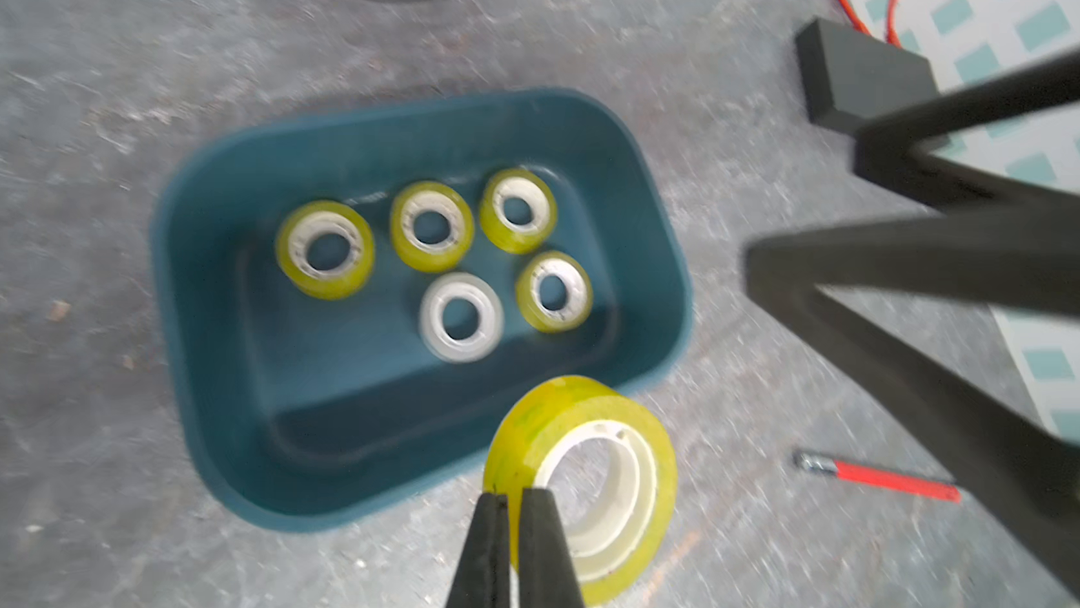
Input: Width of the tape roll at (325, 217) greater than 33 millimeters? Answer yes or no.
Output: yes
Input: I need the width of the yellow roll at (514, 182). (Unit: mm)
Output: 49 millimeters
